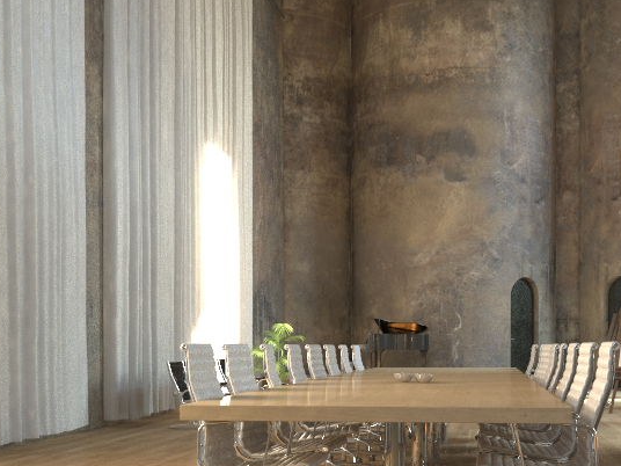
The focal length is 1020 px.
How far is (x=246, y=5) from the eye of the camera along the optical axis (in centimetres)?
2055

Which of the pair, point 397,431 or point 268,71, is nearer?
point 397,431

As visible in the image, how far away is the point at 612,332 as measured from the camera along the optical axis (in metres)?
16.7

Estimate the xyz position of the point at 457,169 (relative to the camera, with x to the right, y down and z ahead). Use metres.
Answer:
(3.37, -1.42, 23.80)

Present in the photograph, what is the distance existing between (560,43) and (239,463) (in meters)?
22.5

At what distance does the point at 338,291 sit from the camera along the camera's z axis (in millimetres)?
25260

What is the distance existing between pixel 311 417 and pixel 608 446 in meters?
6.65

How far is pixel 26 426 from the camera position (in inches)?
402

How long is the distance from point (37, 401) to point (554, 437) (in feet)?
19.7

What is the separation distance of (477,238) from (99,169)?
1252 centimetres

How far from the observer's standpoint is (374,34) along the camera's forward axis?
25194mm

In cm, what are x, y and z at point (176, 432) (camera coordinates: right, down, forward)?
(-157, 233, 1174)

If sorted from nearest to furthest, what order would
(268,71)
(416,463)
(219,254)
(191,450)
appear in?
(416,463) → (191,450) → (219,254) → (268,71)

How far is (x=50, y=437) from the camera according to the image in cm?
1111

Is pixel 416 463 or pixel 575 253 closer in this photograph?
pixel 416 463

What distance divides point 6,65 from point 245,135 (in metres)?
9.99

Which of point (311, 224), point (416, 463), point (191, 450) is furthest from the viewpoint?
point (311, 224)

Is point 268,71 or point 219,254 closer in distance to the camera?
point 219,254

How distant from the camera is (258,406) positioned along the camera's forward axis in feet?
13.7

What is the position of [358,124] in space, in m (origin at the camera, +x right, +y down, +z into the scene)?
(1.18, -2.62, 25.62)

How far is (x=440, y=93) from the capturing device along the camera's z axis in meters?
24.1

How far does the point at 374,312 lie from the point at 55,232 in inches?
560

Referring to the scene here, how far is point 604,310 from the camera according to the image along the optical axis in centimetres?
2386
